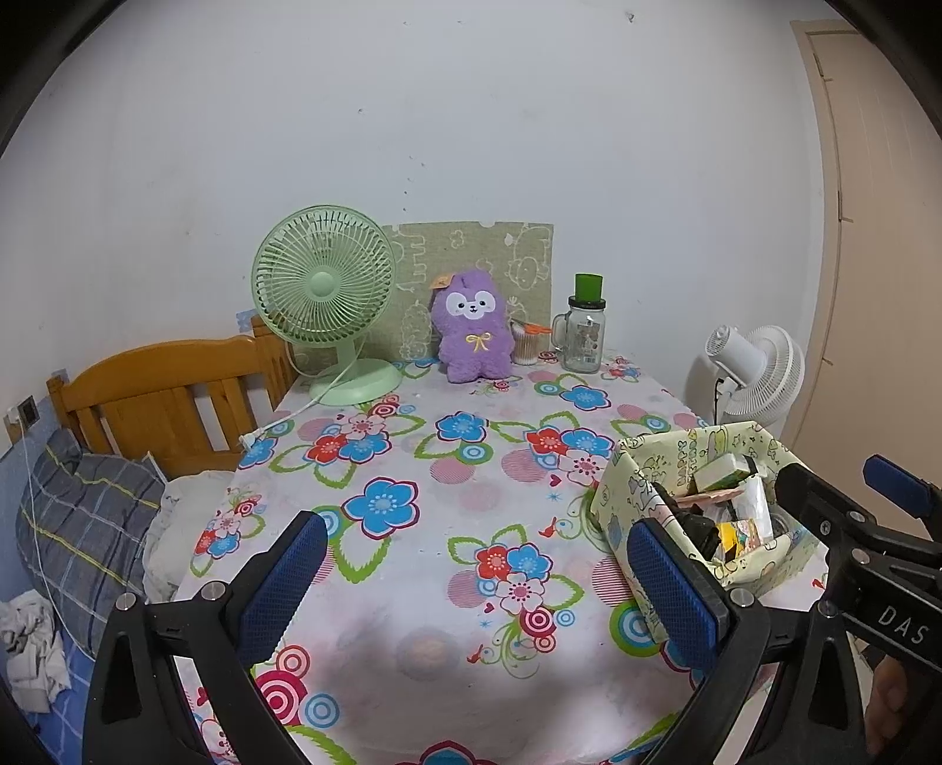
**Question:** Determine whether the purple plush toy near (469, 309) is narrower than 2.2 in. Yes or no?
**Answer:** no

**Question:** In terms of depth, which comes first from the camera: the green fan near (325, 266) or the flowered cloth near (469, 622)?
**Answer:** the flowered cloth

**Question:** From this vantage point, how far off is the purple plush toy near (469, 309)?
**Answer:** 25.0 in

